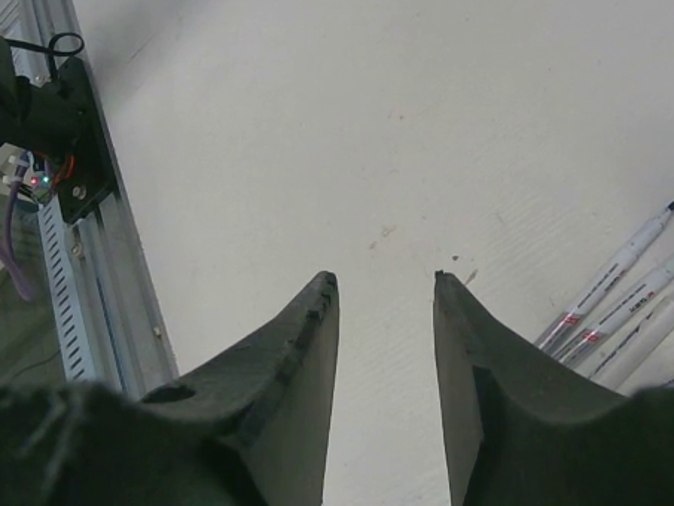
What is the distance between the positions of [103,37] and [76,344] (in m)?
0.329

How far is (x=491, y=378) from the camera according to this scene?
8.0cm

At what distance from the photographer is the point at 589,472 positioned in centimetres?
4.3

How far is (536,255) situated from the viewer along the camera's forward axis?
323mm

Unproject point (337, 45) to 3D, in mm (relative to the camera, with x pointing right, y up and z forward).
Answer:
(0, 162, 444)

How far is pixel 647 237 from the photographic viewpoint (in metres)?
0.286

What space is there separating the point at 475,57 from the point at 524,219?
0.120 m

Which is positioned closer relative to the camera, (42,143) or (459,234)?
(459,234)

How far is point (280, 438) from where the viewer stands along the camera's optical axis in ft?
0.237

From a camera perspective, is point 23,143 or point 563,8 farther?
point 23,143

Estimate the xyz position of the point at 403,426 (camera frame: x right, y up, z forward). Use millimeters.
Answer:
(40, -103, 349)

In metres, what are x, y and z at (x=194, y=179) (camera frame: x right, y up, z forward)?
(-0.120, 0.063, 0.502)

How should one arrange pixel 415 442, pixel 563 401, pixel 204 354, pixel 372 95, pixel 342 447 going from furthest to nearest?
pixel 204 354 → pixel 372 95 → pixel 342 447 → pixel 415 442 → pixel 563 401

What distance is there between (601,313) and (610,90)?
129 mm

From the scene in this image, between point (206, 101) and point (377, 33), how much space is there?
0.175 m

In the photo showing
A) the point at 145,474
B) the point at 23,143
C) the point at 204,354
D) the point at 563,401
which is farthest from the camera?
the point at 23,143

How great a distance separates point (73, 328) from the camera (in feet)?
1.816

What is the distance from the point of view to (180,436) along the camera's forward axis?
46 mm

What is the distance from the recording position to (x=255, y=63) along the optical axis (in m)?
0.493

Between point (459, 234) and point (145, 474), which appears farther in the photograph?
point (459, 234)

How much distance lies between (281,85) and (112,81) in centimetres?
23.8

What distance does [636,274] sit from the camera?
29.1 centimetres

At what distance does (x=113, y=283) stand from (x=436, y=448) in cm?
33.5
